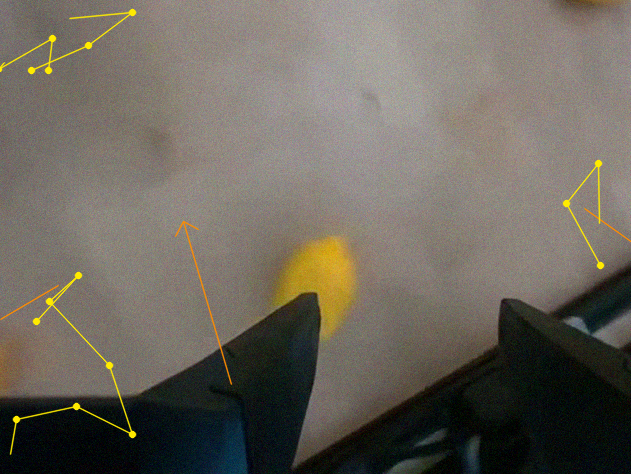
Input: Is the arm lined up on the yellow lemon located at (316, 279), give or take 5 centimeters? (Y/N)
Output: N.
